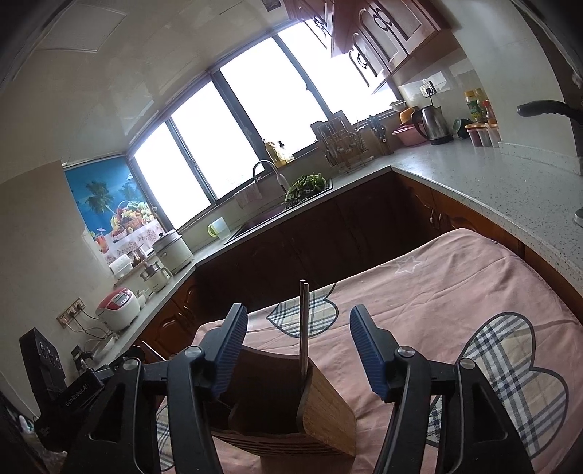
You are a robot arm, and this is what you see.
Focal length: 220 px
Give me the depth of pixel (356,138).
Roughly 4.4 feet from the viewpoint.

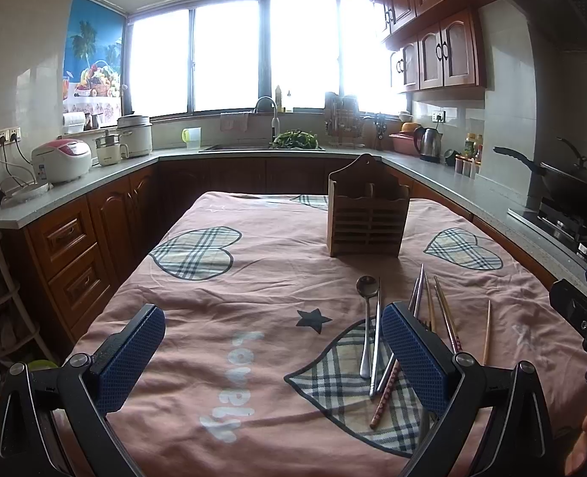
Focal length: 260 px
Give me the depth of pixel (364,243).
Roughly 1.6 feet from the viewpoint.

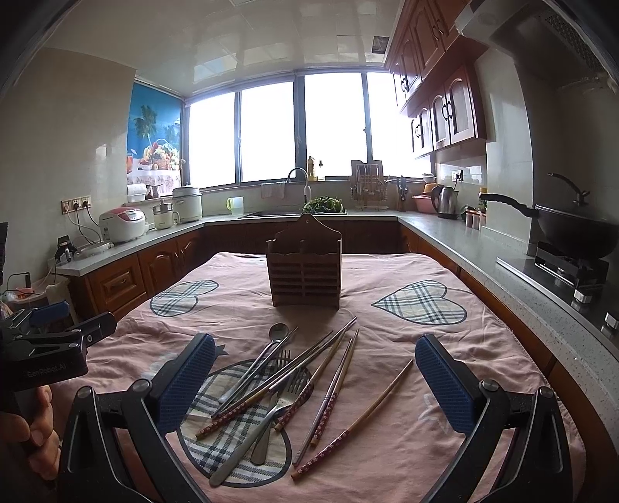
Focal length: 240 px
Give me the depth of pixel (265,112).
Roughly 6.8 feet from the viewpoint.

